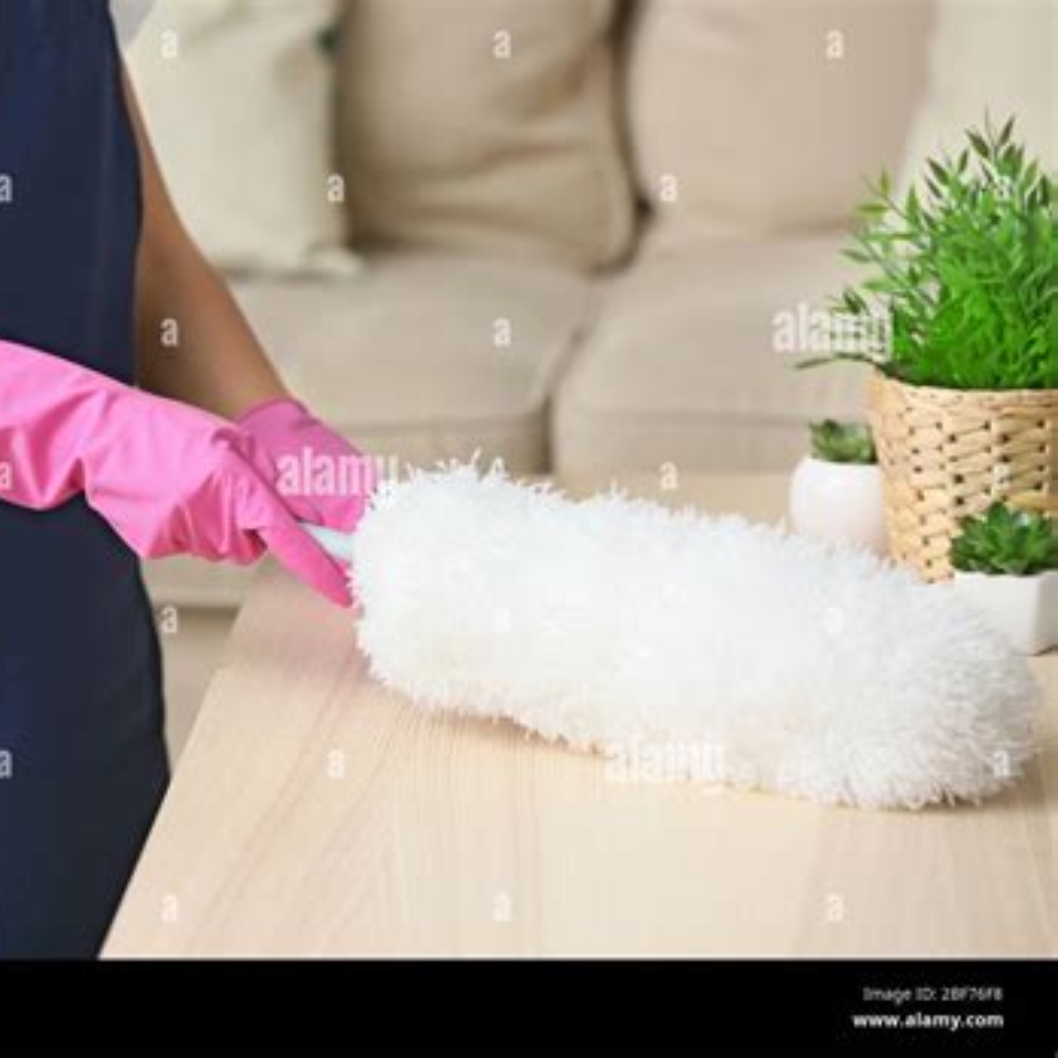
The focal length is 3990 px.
<question>is the white ceramic pot at pixel x=837, y=503 over 0.1 m wide
Format: JSON</question>
<answer>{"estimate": false}</answer>
<question>To pick up the white feather duster, how wide is it across (m)? Format: JSON</question>
<answer>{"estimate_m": 0.13}</answer>
<question>Next, the distance between the pink rubber glove at pixel x=89, y=457 and the white feather duster at pixel x=688, y=643. Use m. Format: JSON</question>
<answer>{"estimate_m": 0.35}</answer>
